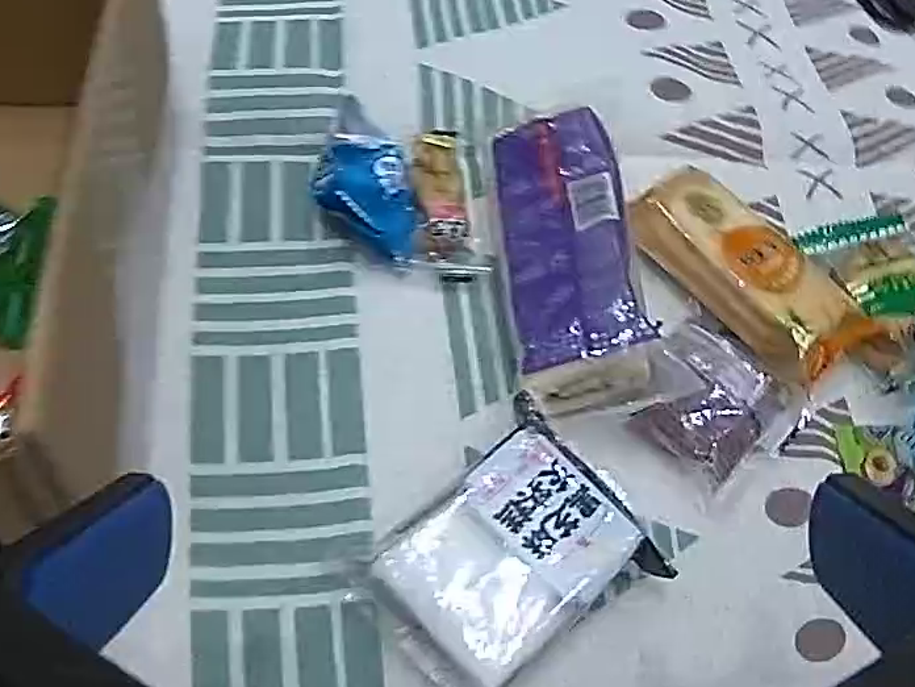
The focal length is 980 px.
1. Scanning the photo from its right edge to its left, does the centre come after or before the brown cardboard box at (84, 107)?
before
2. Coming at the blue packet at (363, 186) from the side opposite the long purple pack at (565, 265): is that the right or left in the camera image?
left
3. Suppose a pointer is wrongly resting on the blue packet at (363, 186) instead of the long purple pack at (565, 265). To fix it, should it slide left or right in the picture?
right
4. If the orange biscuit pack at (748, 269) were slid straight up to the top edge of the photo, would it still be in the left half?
no
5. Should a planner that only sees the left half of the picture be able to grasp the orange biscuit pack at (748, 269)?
no
